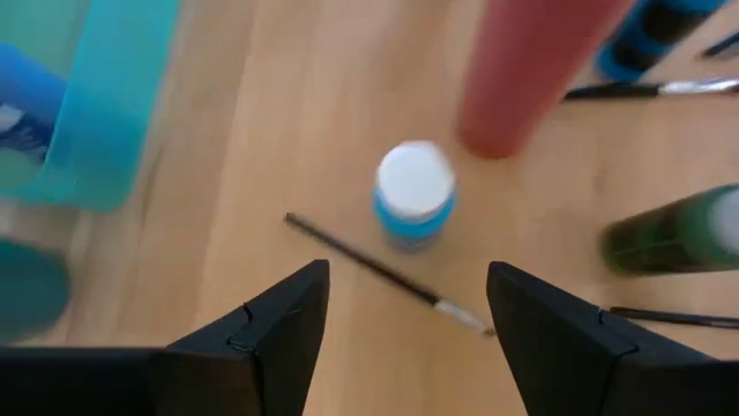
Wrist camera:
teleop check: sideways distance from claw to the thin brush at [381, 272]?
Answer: 0.5 centimetres left
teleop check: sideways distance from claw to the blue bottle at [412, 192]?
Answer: 0.4 centimetres right
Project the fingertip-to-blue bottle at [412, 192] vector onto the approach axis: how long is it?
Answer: 2.8 centimetres
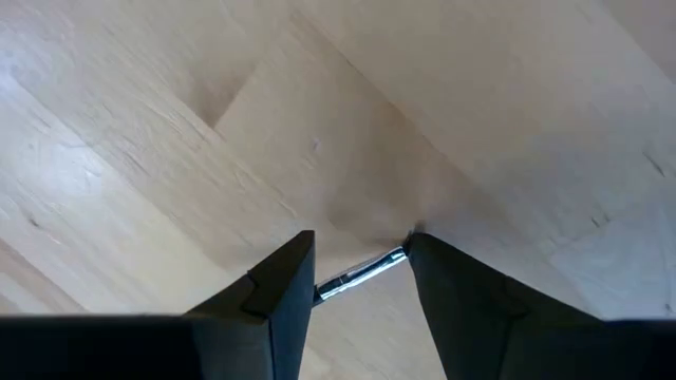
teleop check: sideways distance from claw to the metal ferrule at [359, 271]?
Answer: 0.3 centimetres left
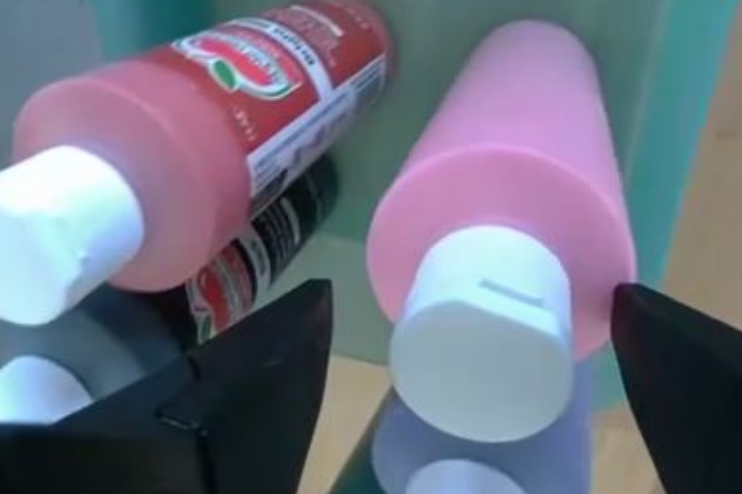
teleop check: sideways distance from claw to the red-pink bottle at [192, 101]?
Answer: 5.7 centimetres left
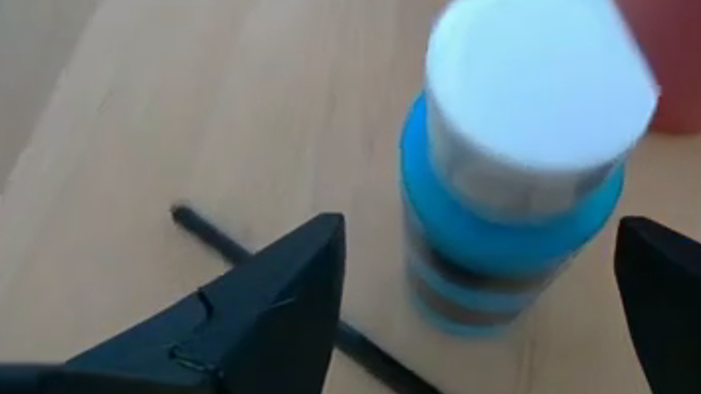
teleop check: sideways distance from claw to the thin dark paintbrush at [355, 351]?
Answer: 2.5 centimetres left
